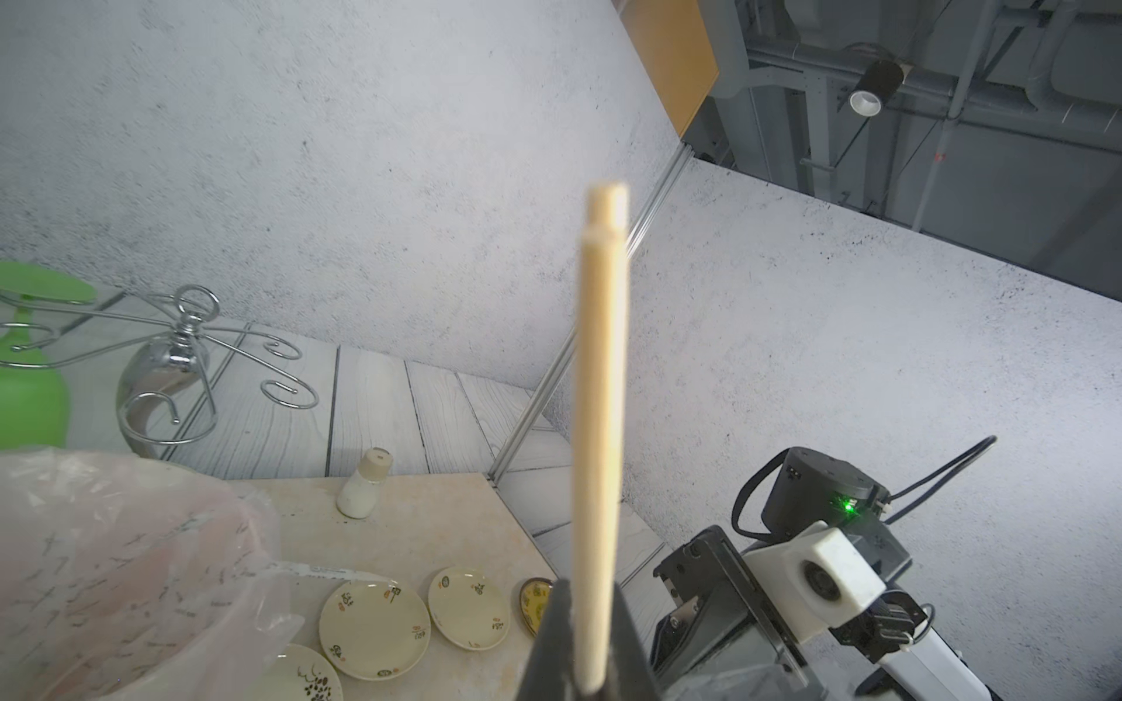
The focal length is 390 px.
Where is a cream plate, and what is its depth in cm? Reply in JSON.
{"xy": [376, 631], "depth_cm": 54.9}
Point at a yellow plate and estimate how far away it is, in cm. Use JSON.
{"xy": [535, 590], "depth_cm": 78.8}
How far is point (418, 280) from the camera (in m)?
0.69
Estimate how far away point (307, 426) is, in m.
0.69
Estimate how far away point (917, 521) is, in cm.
62.4
